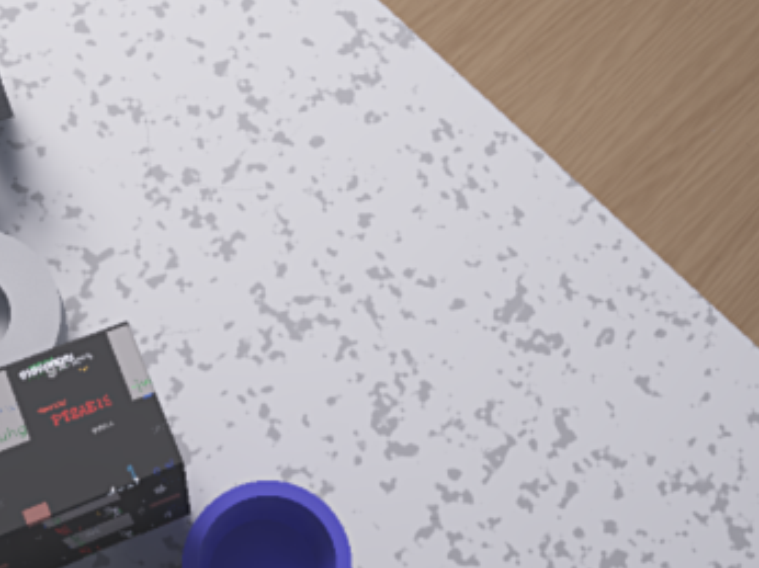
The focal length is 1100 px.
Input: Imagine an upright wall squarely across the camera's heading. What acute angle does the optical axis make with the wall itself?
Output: 21°
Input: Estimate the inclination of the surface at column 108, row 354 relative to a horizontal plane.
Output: 0°
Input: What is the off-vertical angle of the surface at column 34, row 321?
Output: 90°
